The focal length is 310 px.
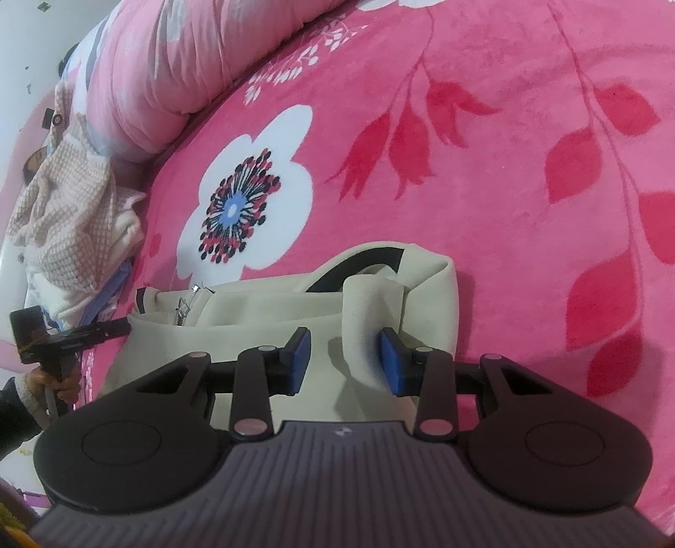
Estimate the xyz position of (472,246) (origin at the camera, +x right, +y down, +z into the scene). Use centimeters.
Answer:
(7.4, -1.5, 17.3)

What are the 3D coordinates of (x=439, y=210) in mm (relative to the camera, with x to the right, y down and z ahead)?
(60, -39, 192)

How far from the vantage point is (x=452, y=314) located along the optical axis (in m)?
0.137

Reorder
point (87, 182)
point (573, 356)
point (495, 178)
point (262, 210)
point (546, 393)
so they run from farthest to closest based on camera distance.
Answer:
point (87, 182)
point (262, 210)
point (495, 178)
point (573, 356)
point (546, 393)

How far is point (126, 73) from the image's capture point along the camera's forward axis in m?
0.311

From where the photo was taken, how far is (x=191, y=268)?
35.4cm

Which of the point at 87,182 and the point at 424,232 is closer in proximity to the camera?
the point at 424,232

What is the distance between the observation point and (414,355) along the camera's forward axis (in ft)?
0.317

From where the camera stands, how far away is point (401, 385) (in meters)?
0.092

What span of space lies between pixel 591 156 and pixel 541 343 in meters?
0.117

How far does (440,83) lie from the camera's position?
8.59 inches

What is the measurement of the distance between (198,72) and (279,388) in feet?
1.459

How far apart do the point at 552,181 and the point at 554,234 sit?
0.111 ft

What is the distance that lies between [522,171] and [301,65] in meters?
0.323

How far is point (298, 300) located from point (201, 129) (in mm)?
449

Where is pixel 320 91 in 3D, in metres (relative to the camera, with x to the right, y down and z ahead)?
(-0.027, -0.197, 0.305)

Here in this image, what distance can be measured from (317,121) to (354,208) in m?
0.124

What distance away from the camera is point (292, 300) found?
18.8 cm

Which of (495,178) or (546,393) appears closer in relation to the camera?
(546,393)

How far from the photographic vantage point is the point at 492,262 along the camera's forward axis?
6.45 inches

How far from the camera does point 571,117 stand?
150 millimetres

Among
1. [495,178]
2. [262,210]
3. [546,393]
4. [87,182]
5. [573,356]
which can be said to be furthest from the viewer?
[87,182]

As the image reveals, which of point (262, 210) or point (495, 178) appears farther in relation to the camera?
point (262, 210)
